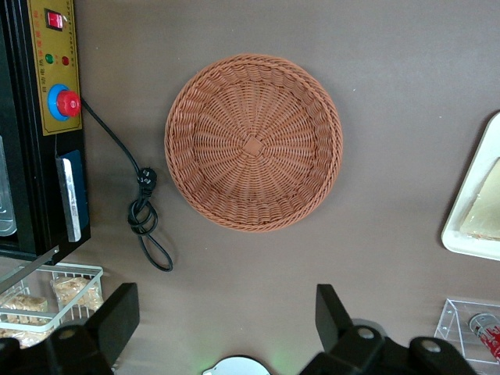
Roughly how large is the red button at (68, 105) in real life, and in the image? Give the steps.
Actual size ≈ 4.3 cm
Endpoints: (68, 90), (68, 117)
Size in the image = 117 - 90 = 27 px
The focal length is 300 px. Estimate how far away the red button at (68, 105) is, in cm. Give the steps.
Depth = focal length · actual size / size in the image = 300 · 4.3 / 27 = 47.8 cm
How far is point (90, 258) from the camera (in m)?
0.663
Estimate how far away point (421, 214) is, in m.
0.558
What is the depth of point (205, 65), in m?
0.514
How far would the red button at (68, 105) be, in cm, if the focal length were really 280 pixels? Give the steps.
Depth = focal length · actual size / size in the image = 280 · 4.3 / 27 = 44.6 cm
